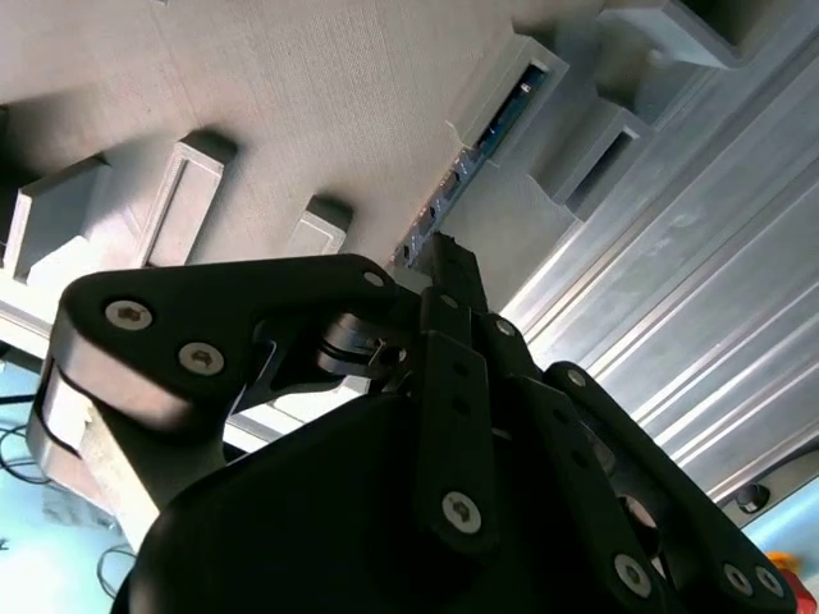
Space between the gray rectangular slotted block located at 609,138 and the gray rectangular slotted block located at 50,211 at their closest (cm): 15.2 cm
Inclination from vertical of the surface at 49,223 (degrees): 3°
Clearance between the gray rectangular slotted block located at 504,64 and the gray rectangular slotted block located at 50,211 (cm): 12.3 cm
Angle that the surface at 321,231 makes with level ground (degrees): 8°
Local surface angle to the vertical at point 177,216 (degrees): 87°
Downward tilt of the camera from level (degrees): 59°
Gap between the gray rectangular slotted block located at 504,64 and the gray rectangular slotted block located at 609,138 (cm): 2.0 cm
